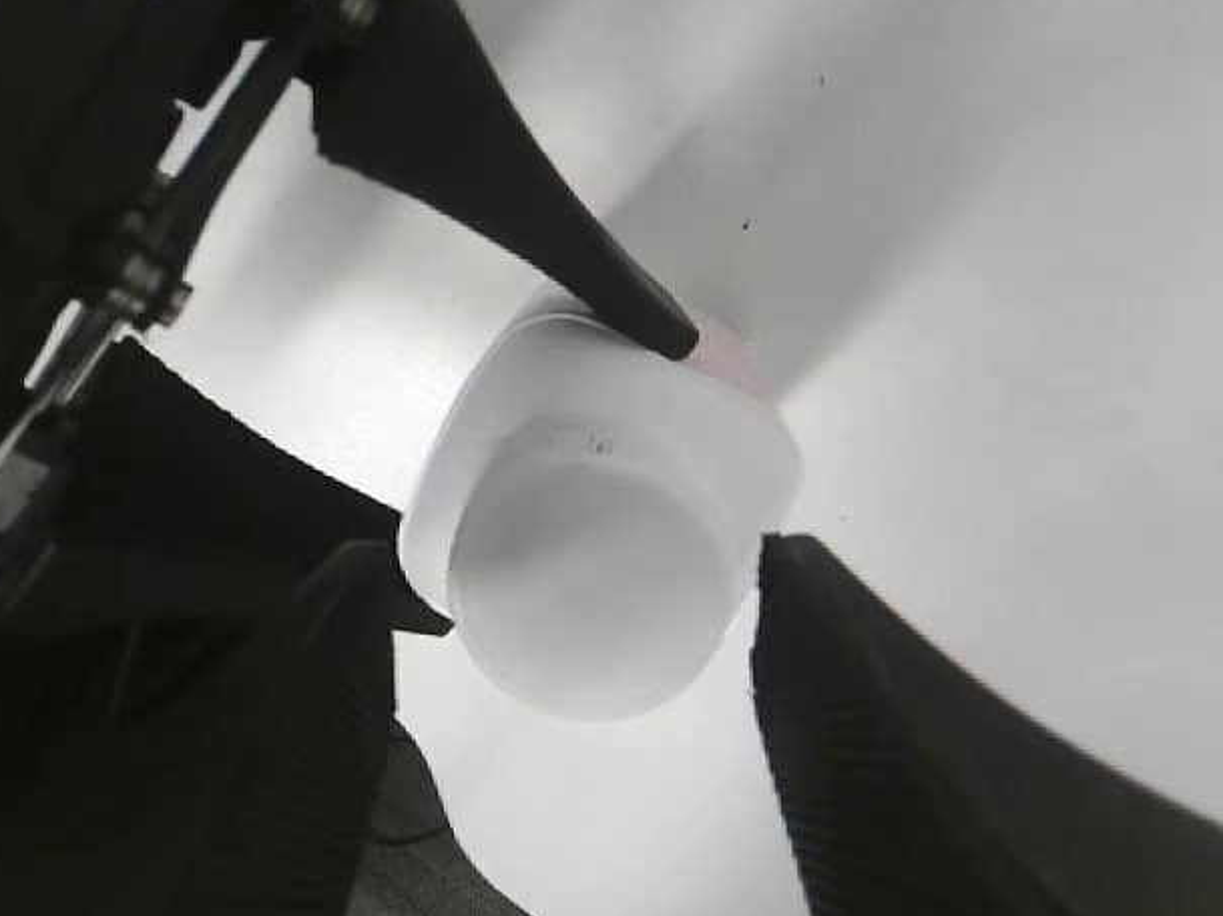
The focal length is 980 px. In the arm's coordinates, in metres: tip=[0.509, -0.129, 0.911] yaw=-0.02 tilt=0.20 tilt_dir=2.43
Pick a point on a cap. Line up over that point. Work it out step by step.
Cap: pixel (591, 585)
Going straight down, the gripper lands at: (586, 574)
Gap right in the image ~ 0.001 m
Gap up in the image ~ -0.001 m
Image right, in the arm's axes = (cos(yaw), sin(yaw)) = (cos(-0.02), sin(-0.02)) = (1.000, -0.020)
Image up, in the arm's axes = (-sin(yaw), cos(yaw)) = (0.020, 1.000)
Move = gap right * image right + gap up * image up = 0.001 * (1.000, -0.020) + (-0.001) * (0.020, 1.000) = (0.001, -0.001) m
Goal = tip + move = (0.509, -0.129) + (0.001, -0.001) = (0.510, -0.130) m
Length of the move = sqrt(0.001**2 + (-0.001)**2) = 0.001 m
Lined up already (within 0.02 m)? 0.001 < 0.02, so yes
